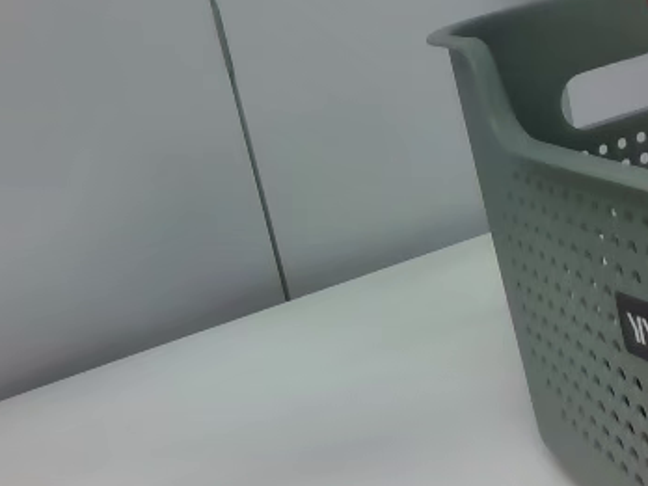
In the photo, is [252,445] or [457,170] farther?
[457,170]

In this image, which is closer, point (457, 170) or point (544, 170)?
point (544, 170)

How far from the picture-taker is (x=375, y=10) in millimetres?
807

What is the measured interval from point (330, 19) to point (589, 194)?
1.500 ft

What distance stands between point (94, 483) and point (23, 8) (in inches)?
12.55

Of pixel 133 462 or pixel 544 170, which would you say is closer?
pixel 544 170

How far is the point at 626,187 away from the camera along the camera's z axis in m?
0.338

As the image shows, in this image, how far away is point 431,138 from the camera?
84.4cm

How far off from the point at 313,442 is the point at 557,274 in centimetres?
20.6

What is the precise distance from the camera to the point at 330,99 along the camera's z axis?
81.2cm

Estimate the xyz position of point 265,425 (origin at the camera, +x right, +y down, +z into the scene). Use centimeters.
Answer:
(-3.2, 9.9, 61.6)

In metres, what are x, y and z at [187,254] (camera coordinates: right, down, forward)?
(-0.098, 0.008, 0.802)

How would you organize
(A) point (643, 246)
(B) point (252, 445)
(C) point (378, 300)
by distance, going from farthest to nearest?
(C) point (378, 300)
(B) point (252, 445)
(A) point (643, 246)

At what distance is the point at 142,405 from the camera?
2.242 ft

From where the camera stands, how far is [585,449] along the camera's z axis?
1.509 ft

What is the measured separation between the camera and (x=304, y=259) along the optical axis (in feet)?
2.732

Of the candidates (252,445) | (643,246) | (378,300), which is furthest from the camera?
(378,300)

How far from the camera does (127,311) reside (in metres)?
0.797

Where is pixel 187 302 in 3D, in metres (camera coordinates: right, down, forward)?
(-0.099, 0.043, 0.810)

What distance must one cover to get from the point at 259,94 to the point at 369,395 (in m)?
0.264

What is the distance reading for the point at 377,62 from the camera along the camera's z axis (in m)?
0.817

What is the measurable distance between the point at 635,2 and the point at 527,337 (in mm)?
167

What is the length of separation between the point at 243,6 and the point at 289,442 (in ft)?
1.077
